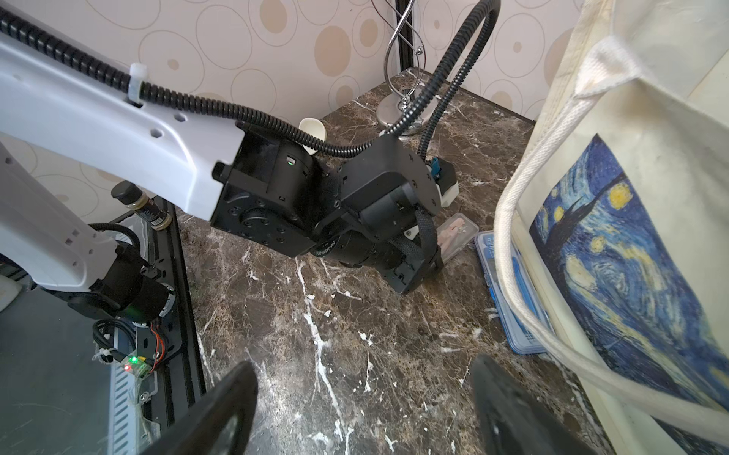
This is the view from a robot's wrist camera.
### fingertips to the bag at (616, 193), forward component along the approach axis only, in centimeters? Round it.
roughly 12 cm

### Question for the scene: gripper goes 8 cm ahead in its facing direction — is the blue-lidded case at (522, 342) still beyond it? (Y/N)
Y

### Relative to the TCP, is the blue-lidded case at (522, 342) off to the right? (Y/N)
Y

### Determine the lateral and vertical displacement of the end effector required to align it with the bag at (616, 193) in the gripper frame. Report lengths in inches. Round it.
right 7 in and up 1 in

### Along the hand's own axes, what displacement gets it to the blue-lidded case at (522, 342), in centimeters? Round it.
right 18 cm, down 16 cm and forward 15 cm

